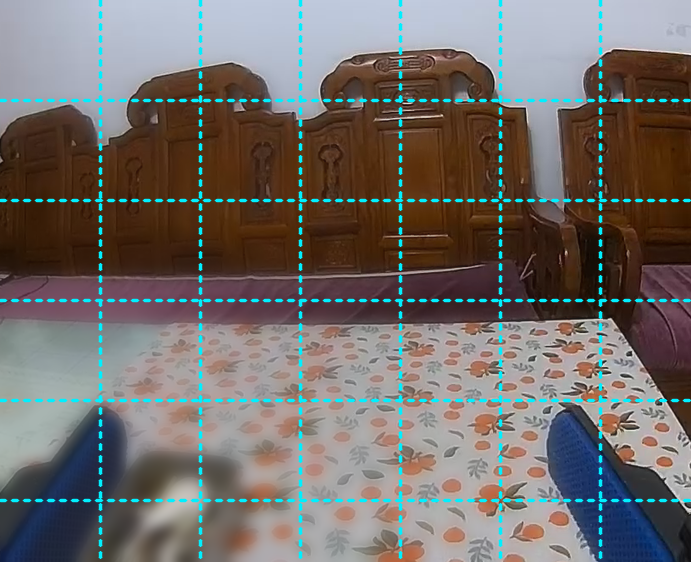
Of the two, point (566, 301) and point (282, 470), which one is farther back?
Point (566, 301).
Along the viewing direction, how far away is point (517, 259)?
147cm.
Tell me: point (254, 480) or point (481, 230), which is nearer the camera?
Point (254, 480).
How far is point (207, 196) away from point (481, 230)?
87cm.
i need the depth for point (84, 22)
162cm.
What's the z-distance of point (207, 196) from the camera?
165cm.
